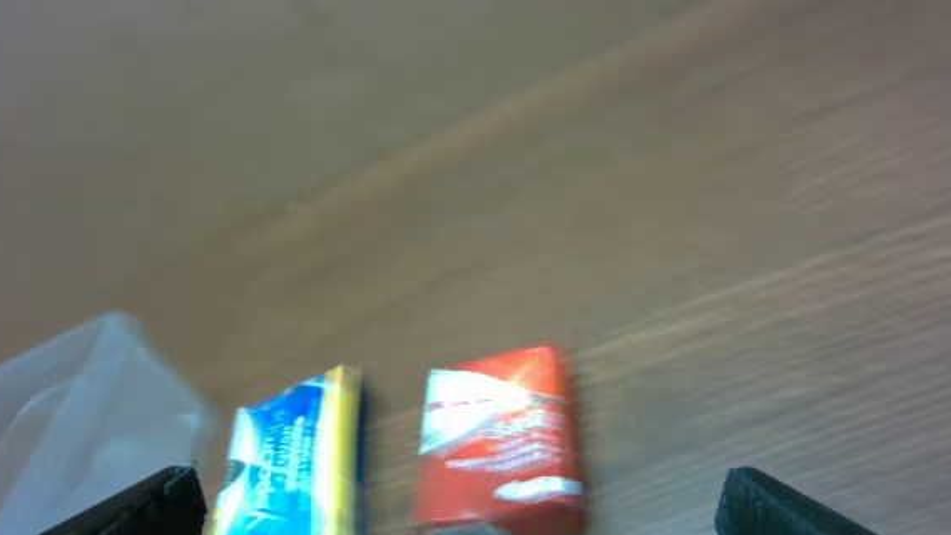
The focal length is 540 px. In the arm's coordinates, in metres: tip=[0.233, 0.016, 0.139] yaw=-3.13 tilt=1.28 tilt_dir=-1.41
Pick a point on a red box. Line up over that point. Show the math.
Red box: at (500, 482)
Where the gripper would land: below the picture
Gap right in the picture ≈ -0.038 m
Gap up in the picture ≈ 0.071 m
Picture right, in the arm's axes = (cos(yaw), sin(yaw)) = (cos(-3.13), sin(-3.13)) = (-1.000, -0.012)
Picture up, in the arm's axes = (-sin(yaw), cos(yaw)) = (0.012, -1.000)
Move = gap right × picture right + gap up × picture up = -0.038 × (-1.000, -0.012) + 0.071 × (0.012, -1.000) = (0.039, -0.071) m
New position = tip + move = (0.233, 0.016) + (0.039, -0.071) = (0.272, -0.055) m
Length of the move = √(0.039² + (-0.071)²) = 0.081 m
Lined up before the move (within 0.02 m)? 0.081 ≥ 0.02, so no
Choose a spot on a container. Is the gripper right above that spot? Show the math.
Container: at (84, 417)
Where the gripper would land: below the picture
Gap right in the picture ≈ -0.275 m
Gap up in the picture ≈ 0.137 m
Picture right, in the arm's axes = (cos(yaw), sin(yaw)) = (cos(-3.13), sin(-3.13)) = (-1.000, -0.012)
Picture up, in the arm's axes = (-sin(yaw), cos(yaw)) = (0.012, -1.000)
Move = gap right × picture right + gap up × picture up = -0.275 × (-1.000, -0.012) + 0.137 × (0.012, -1.000) = (0.277, -0.134) m
New position = tip + move = (0.233, 0.016) + (0.277, -0.134) = (0.510, -0.118) m
Length of the move = √(0.277² + (-0.134)²) = 0.308 m
Lined up (within 0.02 m)? 0.308 ≥ 0.02, so no
